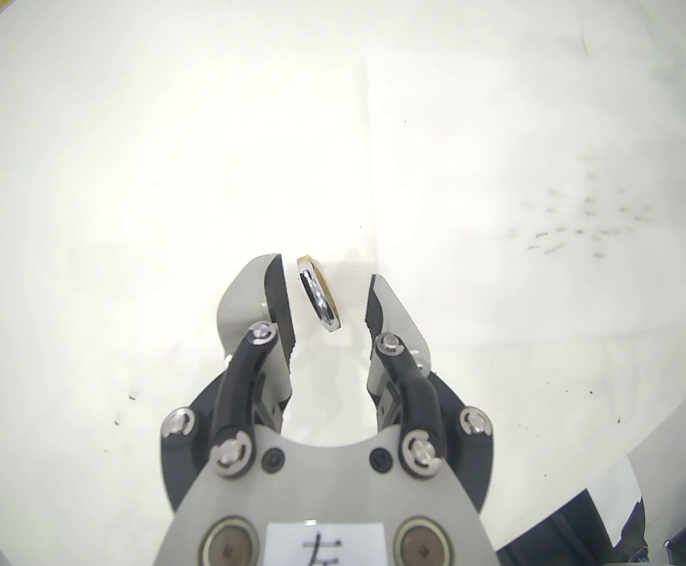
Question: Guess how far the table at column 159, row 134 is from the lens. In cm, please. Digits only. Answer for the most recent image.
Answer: 16.7

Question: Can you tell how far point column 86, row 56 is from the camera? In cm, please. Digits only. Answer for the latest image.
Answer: 16.4

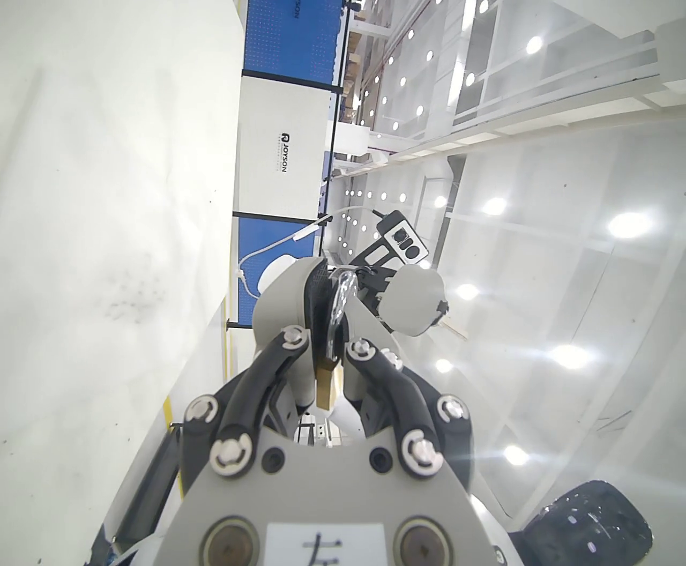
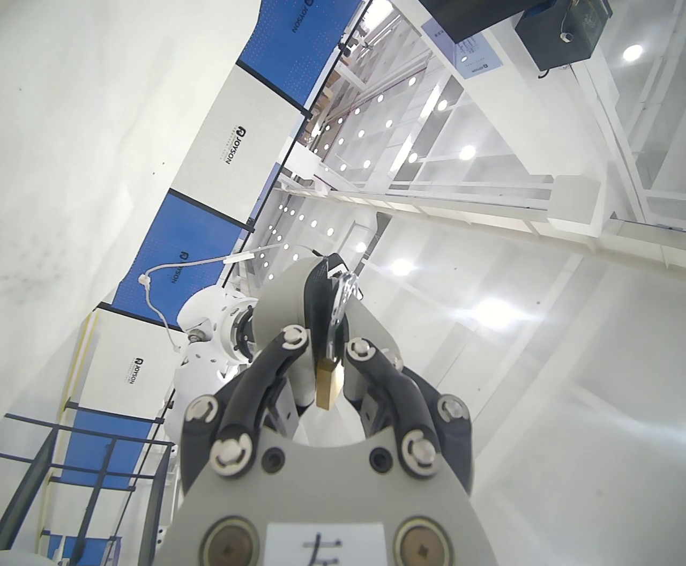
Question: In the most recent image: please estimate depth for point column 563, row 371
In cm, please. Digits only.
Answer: 379.1

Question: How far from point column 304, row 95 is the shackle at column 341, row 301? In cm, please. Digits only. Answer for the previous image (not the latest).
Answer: 318.3

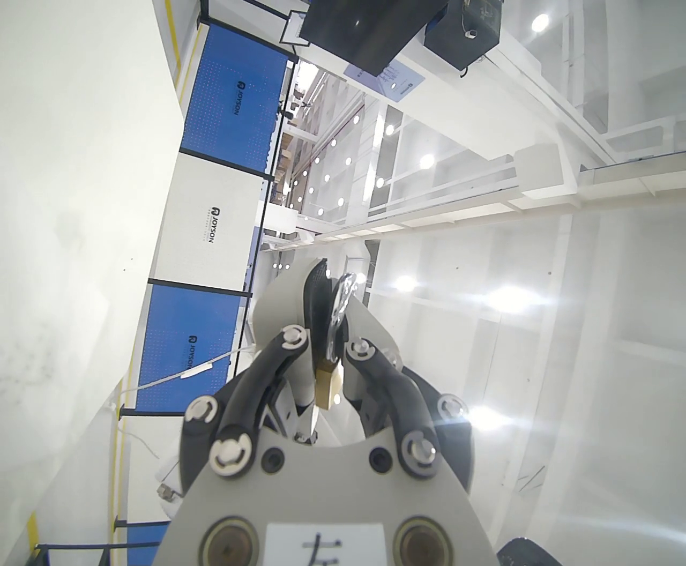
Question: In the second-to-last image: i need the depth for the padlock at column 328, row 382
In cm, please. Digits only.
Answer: 11.7

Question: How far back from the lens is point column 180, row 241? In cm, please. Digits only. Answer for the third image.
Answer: 280.4

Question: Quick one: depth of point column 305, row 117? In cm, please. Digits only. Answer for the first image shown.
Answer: 16.8

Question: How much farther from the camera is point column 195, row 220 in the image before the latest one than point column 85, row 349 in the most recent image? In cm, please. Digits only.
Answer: 243.7

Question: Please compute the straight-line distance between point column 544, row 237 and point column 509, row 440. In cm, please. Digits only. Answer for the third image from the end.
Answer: 362.5

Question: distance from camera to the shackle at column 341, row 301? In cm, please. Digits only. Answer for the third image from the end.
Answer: 11.1

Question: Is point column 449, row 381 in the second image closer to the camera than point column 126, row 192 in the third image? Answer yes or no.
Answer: No.

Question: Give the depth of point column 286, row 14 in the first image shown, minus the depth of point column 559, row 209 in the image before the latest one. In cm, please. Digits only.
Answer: -348.4

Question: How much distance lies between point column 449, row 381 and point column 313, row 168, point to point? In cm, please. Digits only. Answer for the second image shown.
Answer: 493.0

